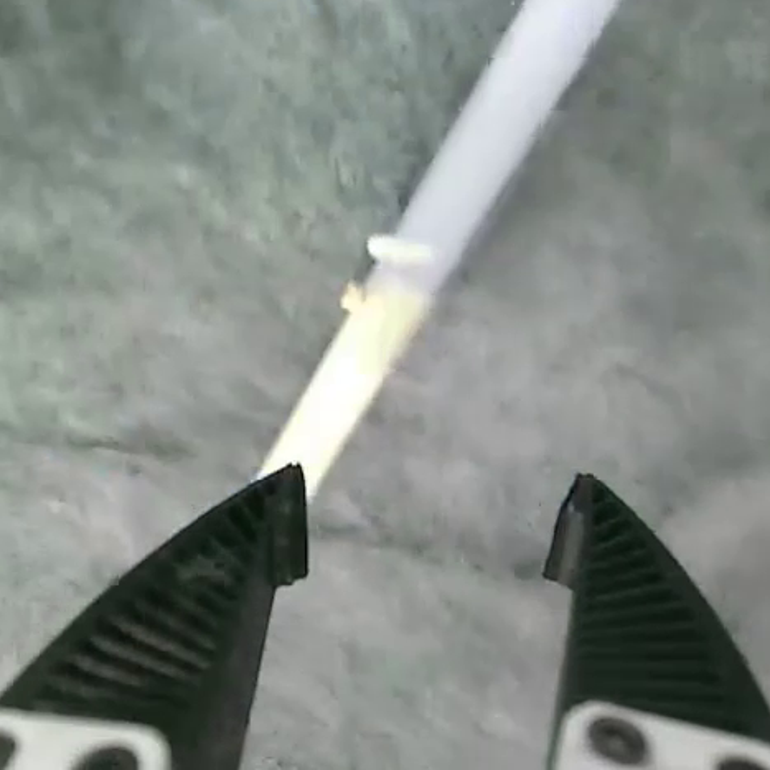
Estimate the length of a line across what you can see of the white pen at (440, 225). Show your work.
True size ≈ 1.4 cm
Edges: (407, 204), (469, 243)
Size in the image = √((469 - 407)² + (243 - 204)²) = 73 px
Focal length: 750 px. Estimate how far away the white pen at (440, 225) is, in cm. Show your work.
Distance from the camera = focal length · true size / size in the image = 750 · 1.4 / 73 = 14.4 cm
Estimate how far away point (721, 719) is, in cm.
7.8
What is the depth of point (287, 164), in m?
0.14
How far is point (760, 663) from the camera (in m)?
0.20
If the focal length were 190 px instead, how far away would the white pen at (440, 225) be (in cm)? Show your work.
Distance from the camera = focal length · true size / size in the image = 190 · 1.4 / 73 = 3.6 cm
